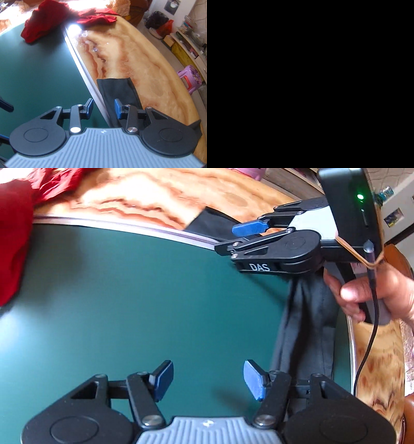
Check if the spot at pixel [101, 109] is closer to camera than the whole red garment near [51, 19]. Yes
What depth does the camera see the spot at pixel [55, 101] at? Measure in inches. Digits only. 6
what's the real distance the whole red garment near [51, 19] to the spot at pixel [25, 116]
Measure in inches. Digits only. 11
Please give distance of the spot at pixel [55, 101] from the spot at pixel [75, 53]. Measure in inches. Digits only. 5
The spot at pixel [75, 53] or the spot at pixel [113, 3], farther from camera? spot at pixel [113, 3]
